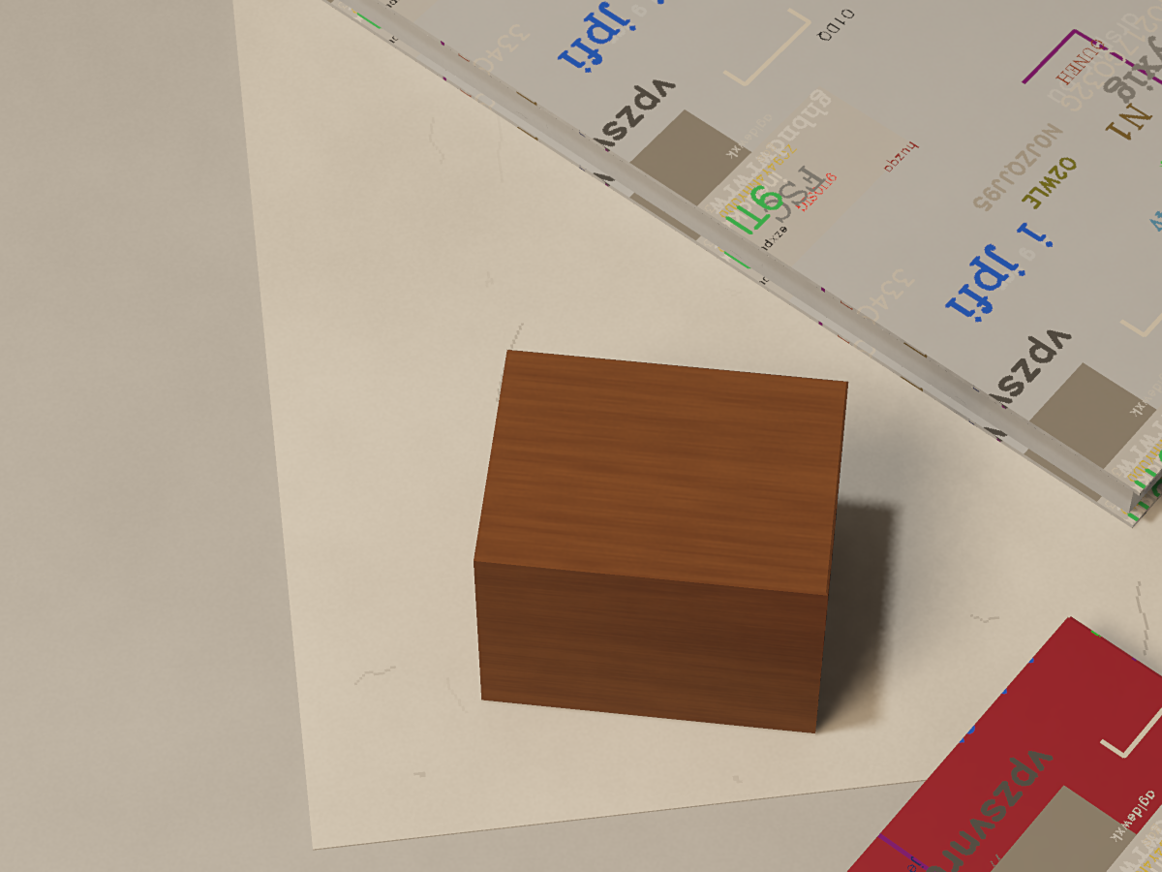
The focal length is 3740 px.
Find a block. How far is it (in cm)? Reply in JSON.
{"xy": [658, 540], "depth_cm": 60.0}
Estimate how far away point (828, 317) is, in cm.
67.9
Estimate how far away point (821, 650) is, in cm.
60.9
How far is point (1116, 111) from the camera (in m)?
0.692
